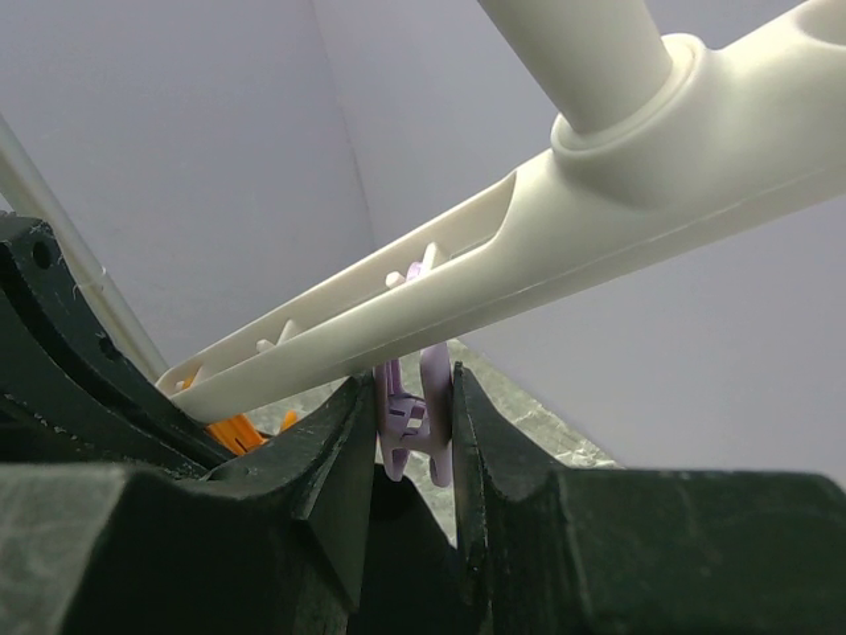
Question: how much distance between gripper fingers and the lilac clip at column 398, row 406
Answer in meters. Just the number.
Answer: 0.012

